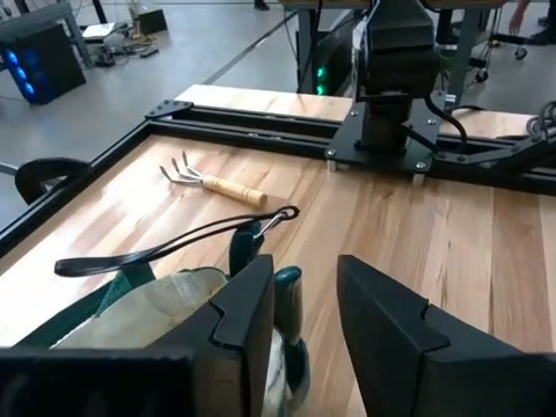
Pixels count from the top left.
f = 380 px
Checking: how far is point (229, 79) from my camera right now, in metres?
2.73
Estimate the distance from the camera to point (96, 90). Give it in metres.
2.93
How far is point (136, 212) from me, looking through this camera, in metres?
0.49
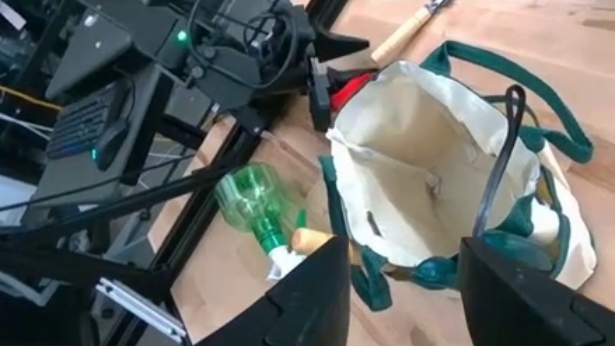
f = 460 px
Checking: how far is point (271, 154) from my camera right now, in metres?
0.73
Estimate the distance from the camera to point (101, 304). Give it in metres.
3.32
How far is point (283, 240) from me, looking through this camera, in metres?
0.59
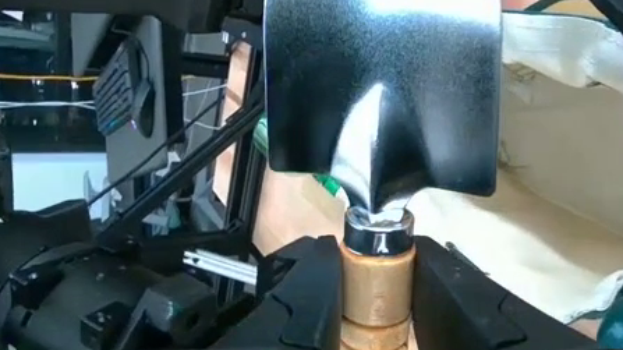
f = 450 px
Checking: how far is point (569, 257) from my camera right now, in metres?
0.31
Estimate the distance from the camera to point (96, 287). Give it in metres.
0.18
How far is point (584, 261) from me, looking through this camera, in metres?
0.30
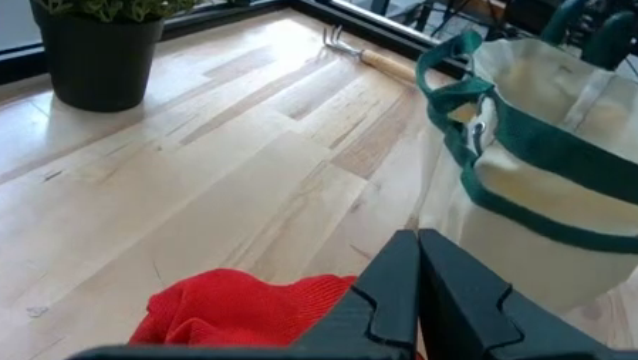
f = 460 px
Checking: how far is point (144, 225) from my camera right now, in metres?
0.30
Estimate the distance from the camera to point (49, 121). Give it in metres.
0.37
How far is point (107, 101) from me, looking through this camera, in metres?
0.39
